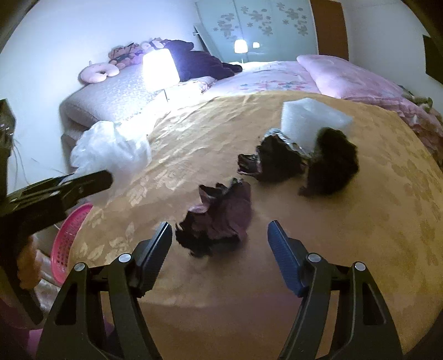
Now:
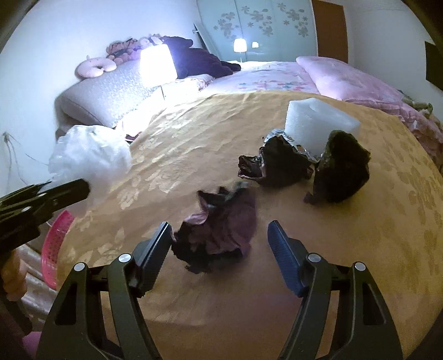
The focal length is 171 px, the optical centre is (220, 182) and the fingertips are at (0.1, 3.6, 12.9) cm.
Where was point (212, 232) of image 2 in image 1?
[212, 223]
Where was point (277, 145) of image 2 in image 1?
[272, 144]
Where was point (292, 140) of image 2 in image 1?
[288, 138]
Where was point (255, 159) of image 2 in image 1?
[253, 157]
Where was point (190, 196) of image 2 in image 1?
[193, 193]
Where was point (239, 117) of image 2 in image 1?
[240, 118]
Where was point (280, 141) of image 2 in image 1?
[274, 140]
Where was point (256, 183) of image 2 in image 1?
[254, 178]
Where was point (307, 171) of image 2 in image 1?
[301, 167]
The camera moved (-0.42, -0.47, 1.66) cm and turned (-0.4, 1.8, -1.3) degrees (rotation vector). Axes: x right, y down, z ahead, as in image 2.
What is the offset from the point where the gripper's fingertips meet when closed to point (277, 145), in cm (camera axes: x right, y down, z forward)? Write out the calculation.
Same point in image 1: (272, 144)
Lens distortion: small
Corrected for the turn = (272, 144) rotated by (0.4, -1.8, 1.3) degrees = (267, 144)
Parallax in x = 267 - 277 = -10 px
Pixels from centre = 267 - 220 = 47 px
Depth = (focal length * move right - pixels from centre * move ahead) / parallax = (171 * (-0.42) - 47 * 1.66) / (-10) = (-71.82 - 78.02) / (-10) = -149.84 / (-10) = 15.0 cm
Right of the camera: about 5.4 cm
Down from the camera: about -3.4 cm
Offset = (right, down, depth) - fingertips = (5.4, -3.4, 15.0) - (0.1, 3.6, 12.9) = (5.3, -7.0, 2.1) cm
Between the fingers? no
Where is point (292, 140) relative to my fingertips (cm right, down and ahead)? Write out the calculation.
Same point in image 1: (288, 138)
Lens distortion: small
Corrected for the turn = (288, 138) rotated by (0.4, -1.8, 1.3) degrees = (283, 139)
Parallax in x = 283 - 292 = -9 px, too small to triangulate
Estimated depth: about 18.1 cm
Right of the camera: about 8.4 cm
Down from the camera: about -4.8 cm
Offset = (right, down, depth) - fingertips = (8.4, -4.8, 18.1) - (0.1, 3.6, 12.9) = (8.3, -8.4, 5.2) cm
Between the fingers? no
